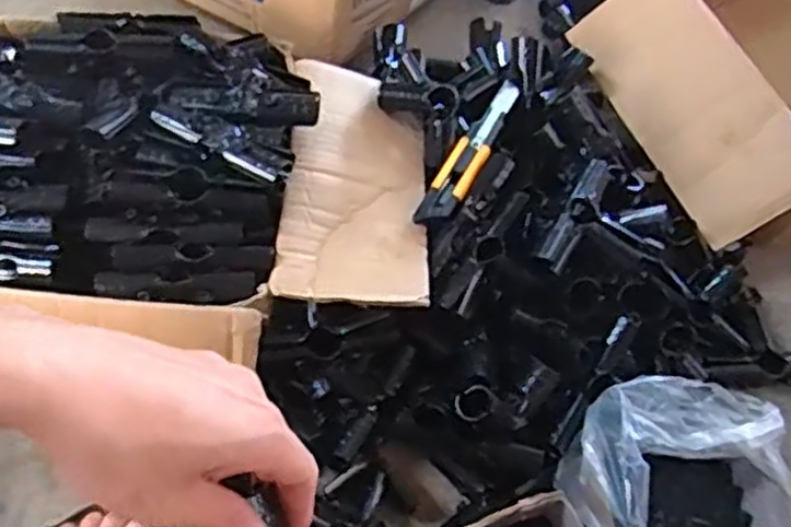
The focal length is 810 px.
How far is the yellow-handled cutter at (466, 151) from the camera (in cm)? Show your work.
Edges: (512, 82), (425, 223)
True size across the view ≈ 16.0 cm
Apparent size = √((512 - 425)² + (223 - 82)²) = 166 px
Distance = focal length · true size / apparent size = 810 · 16.0 / 166 = 78.1 cm
